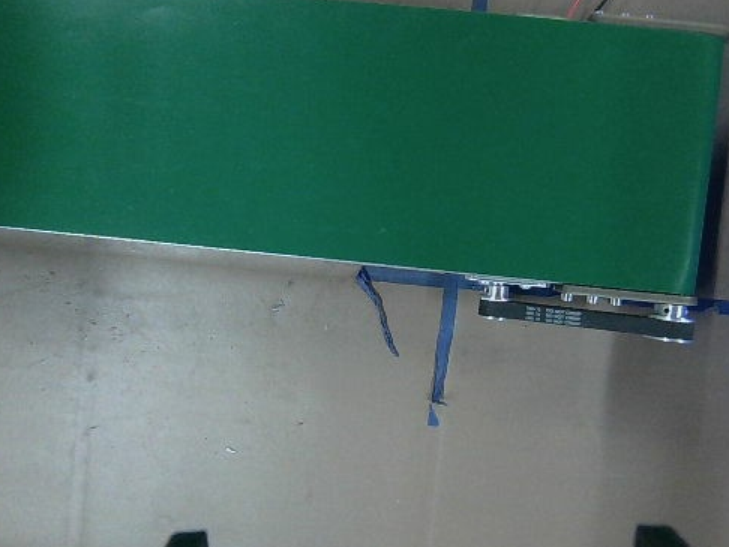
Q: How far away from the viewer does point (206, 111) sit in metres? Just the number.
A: 0.407
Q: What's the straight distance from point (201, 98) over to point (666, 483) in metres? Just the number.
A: 0.393
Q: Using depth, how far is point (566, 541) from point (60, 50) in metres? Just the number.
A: 0.451
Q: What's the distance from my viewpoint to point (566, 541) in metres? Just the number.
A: 0.475
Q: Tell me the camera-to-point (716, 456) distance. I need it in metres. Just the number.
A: 0.469
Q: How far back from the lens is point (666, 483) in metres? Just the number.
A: 0.471
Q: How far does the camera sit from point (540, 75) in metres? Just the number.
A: 0.399
